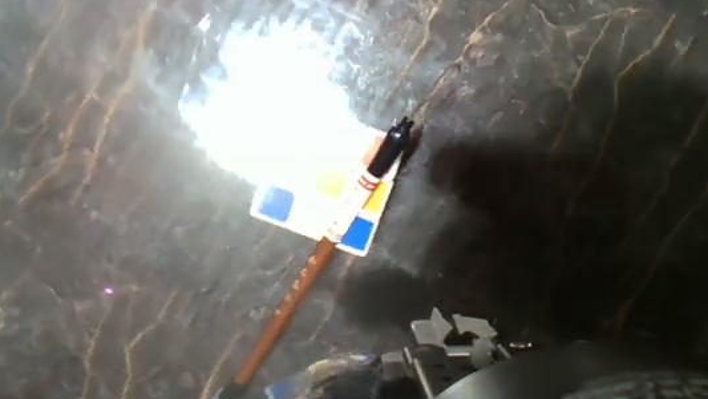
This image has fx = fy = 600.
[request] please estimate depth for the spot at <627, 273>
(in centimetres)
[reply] approx. 32.2 centimetres
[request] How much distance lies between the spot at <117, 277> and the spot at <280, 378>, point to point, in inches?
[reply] approx. 4.1 inches
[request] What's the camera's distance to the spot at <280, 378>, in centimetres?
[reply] approx. 32.9 centimetres
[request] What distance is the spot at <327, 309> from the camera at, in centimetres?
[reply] approx. 32.5 centimetres
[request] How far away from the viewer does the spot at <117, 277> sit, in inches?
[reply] approx. 12.8 inches
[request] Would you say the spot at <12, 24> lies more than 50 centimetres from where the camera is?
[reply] no
